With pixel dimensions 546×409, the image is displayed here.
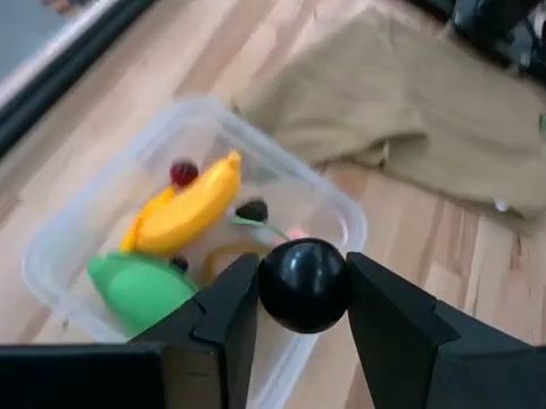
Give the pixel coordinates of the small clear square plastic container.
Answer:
(46,267)

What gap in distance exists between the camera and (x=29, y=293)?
250mm

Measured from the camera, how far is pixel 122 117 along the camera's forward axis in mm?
319

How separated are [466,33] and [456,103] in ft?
0.402

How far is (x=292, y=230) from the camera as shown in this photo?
325 millimetres

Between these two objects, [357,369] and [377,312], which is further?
[357,369]

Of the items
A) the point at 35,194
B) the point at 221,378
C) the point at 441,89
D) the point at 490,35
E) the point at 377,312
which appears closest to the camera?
the point at 221,378

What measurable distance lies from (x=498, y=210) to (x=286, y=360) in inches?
11.56

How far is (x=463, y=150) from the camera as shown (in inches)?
16.60

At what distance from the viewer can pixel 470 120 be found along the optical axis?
445mm

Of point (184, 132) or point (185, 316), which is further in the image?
point (184, 132)

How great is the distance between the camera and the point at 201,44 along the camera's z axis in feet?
1.232

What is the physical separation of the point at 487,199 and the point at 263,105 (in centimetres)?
26.1

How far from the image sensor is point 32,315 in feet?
0.808

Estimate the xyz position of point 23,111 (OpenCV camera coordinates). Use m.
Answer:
(-0.195, -0.072, 0.287)

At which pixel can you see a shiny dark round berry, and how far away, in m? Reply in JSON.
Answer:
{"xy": [303, 285], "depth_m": 0.094}

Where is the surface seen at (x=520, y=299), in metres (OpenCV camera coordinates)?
(0.251, 0.096, 0.368)

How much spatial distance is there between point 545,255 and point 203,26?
1.462 ft

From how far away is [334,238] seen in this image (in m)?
0.335
